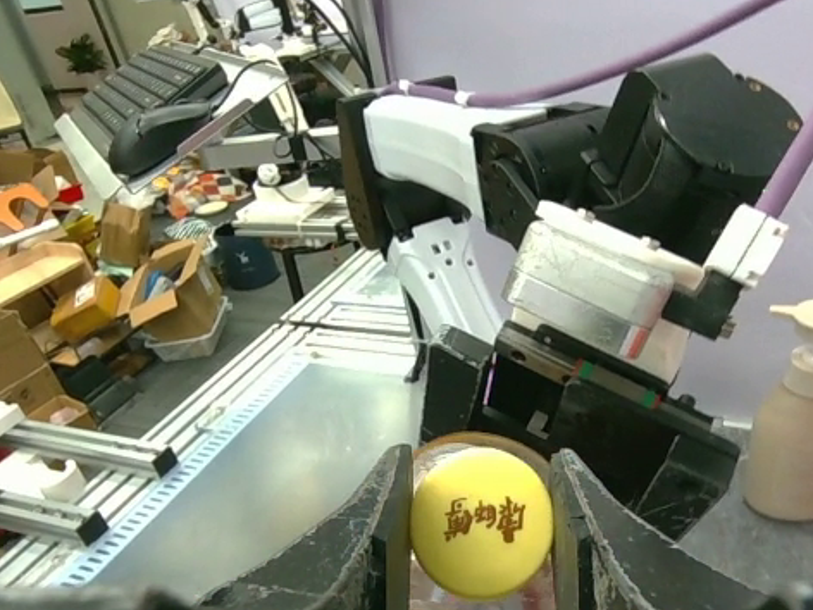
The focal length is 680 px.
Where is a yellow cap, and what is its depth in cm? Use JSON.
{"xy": [483, 510], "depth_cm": 13.2}
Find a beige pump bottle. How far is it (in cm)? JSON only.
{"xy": [808, 423], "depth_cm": 55.5}
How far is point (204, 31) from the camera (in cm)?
359.8
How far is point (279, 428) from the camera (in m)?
0.833
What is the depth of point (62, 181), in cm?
351.7
